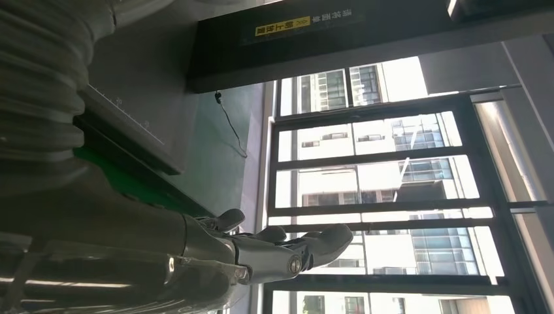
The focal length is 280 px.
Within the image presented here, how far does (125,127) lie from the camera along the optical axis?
0.290 m

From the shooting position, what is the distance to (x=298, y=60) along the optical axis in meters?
0.370

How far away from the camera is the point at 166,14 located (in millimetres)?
371
